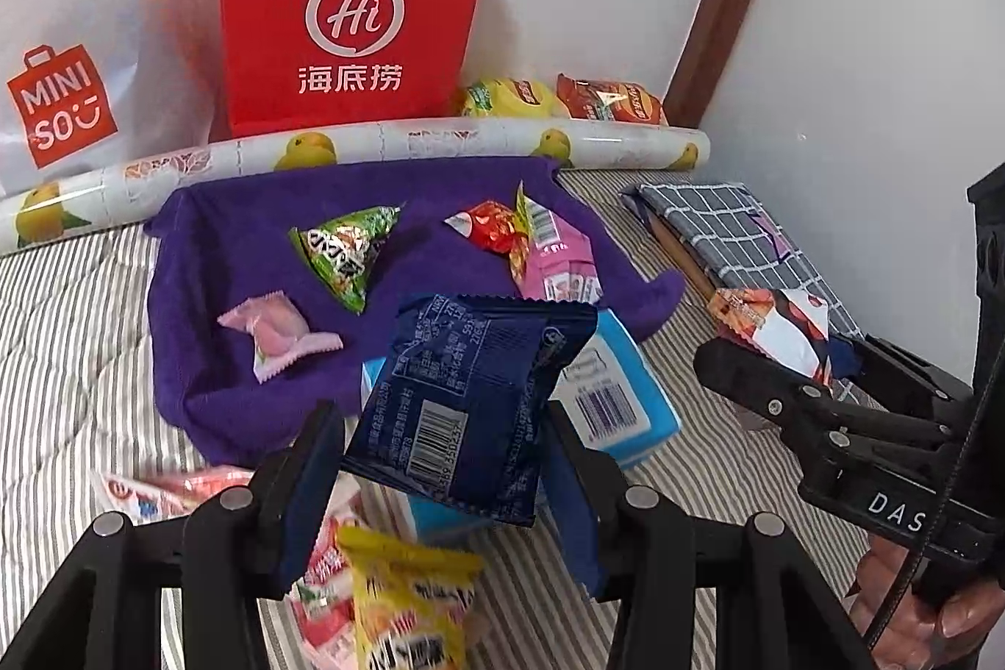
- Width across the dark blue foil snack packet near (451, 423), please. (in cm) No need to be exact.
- 4 centimetres
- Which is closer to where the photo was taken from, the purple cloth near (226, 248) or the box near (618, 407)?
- The box
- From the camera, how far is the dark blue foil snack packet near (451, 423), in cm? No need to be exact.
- 11 centimetres
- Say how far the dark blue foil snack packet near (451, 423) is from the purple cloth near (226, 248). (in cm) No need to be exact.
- 28 centimetres
